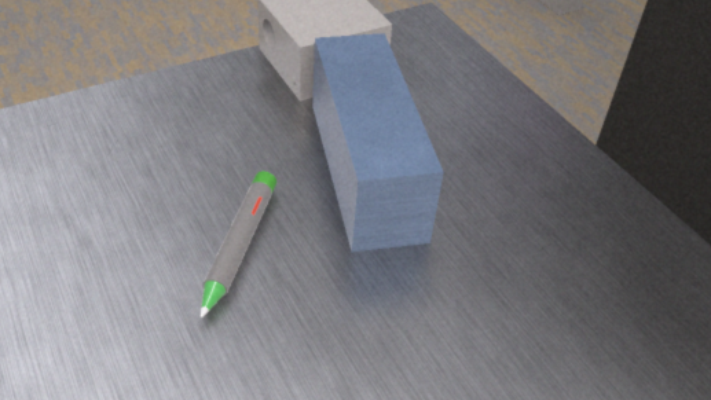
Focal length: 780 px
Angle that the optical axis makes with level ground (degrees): 45
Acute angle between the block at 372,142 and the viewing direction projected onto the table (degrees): 15
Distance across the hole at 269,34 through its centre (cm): 2
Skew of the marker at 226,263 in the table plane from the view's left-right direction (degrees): 77
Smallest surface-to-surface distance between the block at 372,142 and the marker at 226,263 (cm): 3
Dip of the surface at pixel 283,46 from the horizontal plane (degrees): 90
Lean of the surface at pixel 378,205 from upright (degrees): 0
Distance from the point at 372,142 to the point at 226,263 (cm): 10
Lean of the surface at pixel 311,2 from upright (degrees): 90
